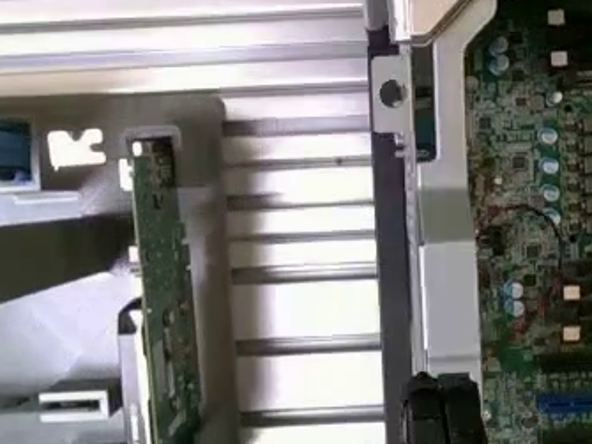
(1) Is the camera closer to the taller green expansion card at pixel (159, 308) than to the spot at (274, 244)?
1. No
2. Yes
Solution: 2
(2) which one is more distant the spot at (170, 167) or the spot at (425, 347)
1. the spot at (425, 347)
2. the spot at (170, 167)
Solution: 2
(3) What's the camera's distance to the spot at (571, 250)?
1. 205 mm
2. 581 mm
3. 345 mm
4. 978 mm
Solution: 3
(4) Taking 600 mm as the threshold, is the spot at (492, 342) beyond it from the camera?
1. Yes
2. No
Solution: 2
(5) How much distance lies between the taller green expansion card at pixel (159, 308) and the spot at (571, 250), point to point?
1. 431 mm
2. 97 mm
3. 909 mm
4. 205 mm
Solution: 4
(6) Range to the spot at (345, 363)?
1. 381 mm
2. 252 mm
3. 576 mm
4. 871 mm
Solution: 1
(7) Depth estimate for the spot at (490, 96), please.
1. 347 mm
2. 740 mm
Solution: 1
